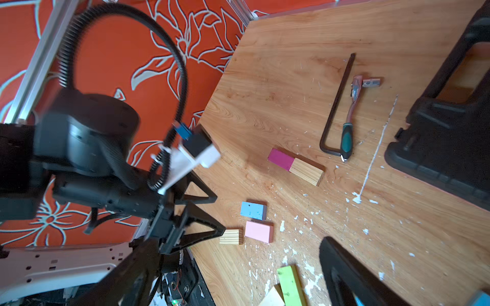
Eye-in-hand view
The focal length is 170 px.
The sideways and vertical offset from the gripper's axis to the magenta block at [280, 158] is 0.086 m to the right and 0.096 m down.
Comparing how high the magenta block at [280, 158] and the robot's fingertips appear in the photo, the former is higher.
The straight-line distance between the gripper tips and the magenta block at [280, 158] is 0.294 m.
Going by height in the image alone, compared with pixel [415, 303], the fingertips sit higher.
